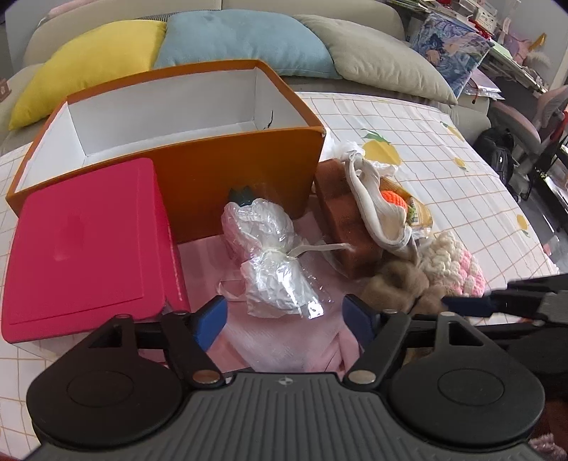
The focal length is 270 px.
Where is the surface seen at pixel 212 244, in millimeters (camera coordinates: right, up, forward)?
(-75, -7, 266)

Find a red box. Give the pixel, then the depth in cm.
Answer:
(82, 248), 11.7 cm

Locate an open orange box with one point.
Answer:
(234,174)

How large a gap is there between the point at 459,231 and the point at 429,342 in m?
0.33

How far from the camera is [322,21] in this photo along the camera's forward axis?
594mm

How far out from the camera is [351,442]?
39mm

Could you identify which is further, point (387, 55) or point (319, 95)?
point (387, 55)

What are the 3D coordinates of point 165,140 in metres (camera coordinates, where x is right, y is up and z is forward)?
(-0.181, 0.147, 0.353)

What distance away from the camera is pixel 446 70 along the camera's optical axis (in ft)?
2.21

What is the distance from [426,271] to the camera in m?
0.25

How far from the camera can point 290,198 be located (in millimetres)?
267

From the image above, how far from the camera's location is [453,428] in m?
0.04

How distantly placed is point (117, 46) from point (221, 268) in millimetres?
579

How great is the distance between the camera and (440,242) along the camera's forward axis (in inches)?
10.51

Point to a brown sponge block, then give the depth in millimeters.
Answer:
(344, 220), 220 millimeters

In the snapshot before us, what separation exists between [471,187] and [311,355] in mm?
436

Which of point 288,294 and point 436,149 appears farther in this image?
point 436,149

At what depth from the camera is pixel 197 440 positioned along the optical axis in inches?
1.53

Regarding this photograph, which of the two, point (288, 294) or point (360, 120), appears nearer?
point (288, 294)

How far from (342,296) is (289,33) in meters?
0.60
